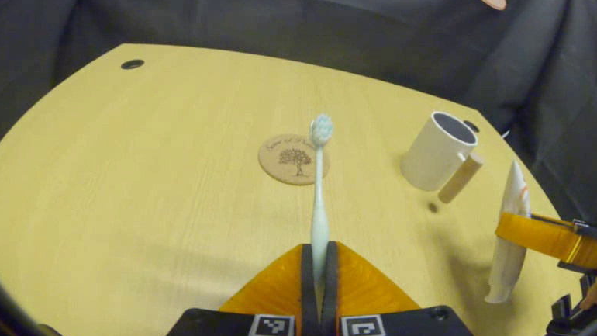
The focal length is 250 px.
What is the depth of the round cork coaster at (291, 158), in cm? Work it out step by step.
Real size ≈ 7.8 cm
Edge pixels: (259, 159), (314, 159)
Size in pixels = 314 − 259 = 55 px
Distance from the camera = focal length × real size / size in pixels = 250 × 7.8 / 55 = 35.5 cm
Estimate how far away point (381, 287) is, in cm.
9.4
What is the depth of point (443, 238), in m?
0.29
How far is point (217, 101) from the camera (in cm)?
42.7
